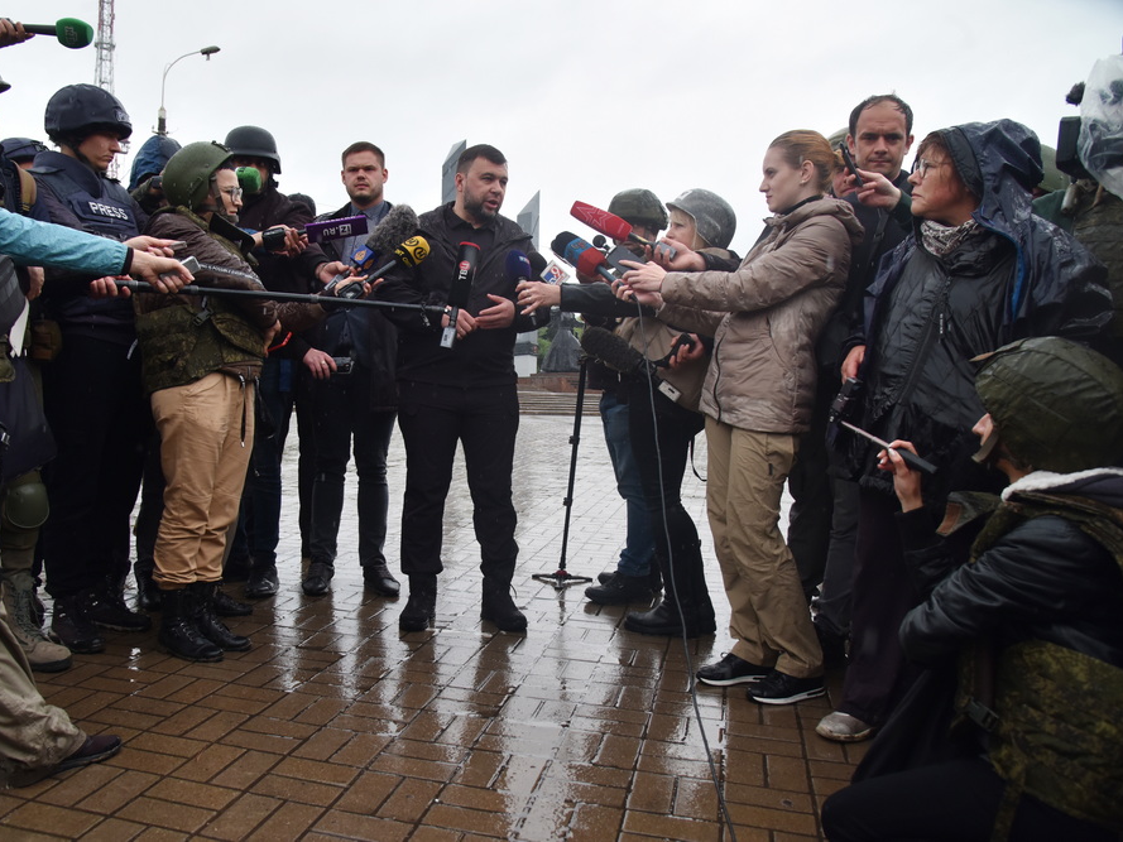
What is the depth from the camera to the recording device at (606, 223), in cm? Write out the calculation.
Edges: (573, 203), (650, 246)
Physical size across the line of sight ≈ 30.7 cm
Size in the image = √((650 - 573)² + (246 - 203)²) = 88 px
Focal length ≈ 840 px
Distance = focal length × physical size / size in the image = 840 × 30.7 / 88 = 293.0 cm
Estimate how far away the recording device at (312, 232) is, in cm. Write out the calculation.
Edges: (262, 242), (367, 223)
Physical size across the line of sight ≈ 36.1 cm
Size in the image = √((367 - 262)² + (242 - 223)²) = 107 px
Distance = focal length × physical size / size in the image = 840 × 36.1 / 107 = 283.4 cm
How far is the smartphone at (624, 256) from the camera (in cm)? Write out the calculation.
Edges: (614, 275), (642, 257)
Physical size across the line of sight ≈ 10.3 cm
Size in the image = √((642 - 614)² + (275 - 257)²) = 33 px
Distance = focal length × physical size / size in the image = 840 × 10.3 / 33 = 262.2 cm
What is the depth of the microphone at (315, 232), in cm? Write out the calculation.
Edges: (261, 242), (367, 227)
Physical size across the line of sight ≈ 36.3 cm
Size in the image = √((367 - 261)² + (242 - 227)²) = 107 px
Distance = focal length × physical size / size in the image = 840 × 36.3 / 107 = 285.0 cm
